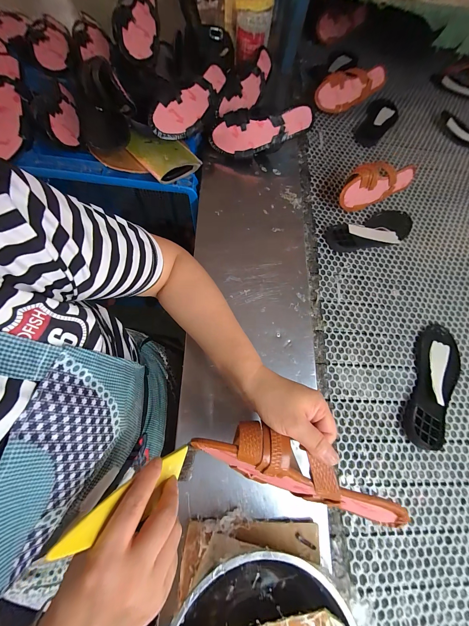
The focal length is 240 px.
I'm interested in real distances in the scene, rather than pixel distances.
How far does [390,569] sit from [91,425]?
489 mm

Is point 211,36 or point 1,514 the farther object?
point 211,36

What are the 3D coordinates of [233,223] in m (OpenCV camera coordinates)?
(-0.002, -0.196, 0.519)

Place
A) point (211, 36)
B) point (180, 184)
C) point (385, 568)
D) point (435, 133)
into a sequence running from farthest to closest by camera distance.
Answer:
point (435, 133) > point (211, 36) > point (180, 184) > point (385, 568)

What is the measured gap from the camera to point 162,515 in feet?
0.685

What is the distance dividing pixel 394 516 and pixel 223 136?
0.726 metres

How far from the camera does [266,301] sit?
0.468 metres

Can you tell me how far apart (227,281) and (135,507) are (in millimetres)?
364

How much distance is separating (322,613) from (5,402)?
389mm

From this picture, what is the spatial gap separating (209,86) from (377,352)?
2.224 ft

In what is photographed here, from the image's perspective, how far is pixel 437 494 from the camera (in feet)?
1.350

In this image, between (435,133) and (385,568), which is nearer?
(385,568)

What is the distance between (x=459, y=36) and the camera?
65.7 centimetres

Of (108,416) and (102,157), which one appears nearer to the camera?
(108,416)

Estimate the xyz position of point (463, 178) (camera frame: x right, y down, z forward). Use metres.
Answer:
(0.694, -0.406, 0.718)

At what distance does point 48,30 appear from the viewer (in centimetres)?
60.3

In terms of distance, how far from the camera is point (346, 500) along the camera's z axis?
258 mm

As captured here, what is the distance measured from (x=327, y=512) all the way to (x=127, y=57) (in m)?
0.972

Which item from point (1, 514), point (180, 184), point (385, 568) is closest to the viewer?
point (1, 514)

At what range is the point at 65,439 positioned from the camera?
0.193 metres

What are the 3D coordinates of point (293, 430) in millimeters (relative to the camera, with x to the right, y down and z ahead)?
(60, 119, 241)

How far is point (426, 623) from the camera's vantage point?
349mm

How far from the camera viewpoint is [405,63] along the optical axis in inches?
29.33
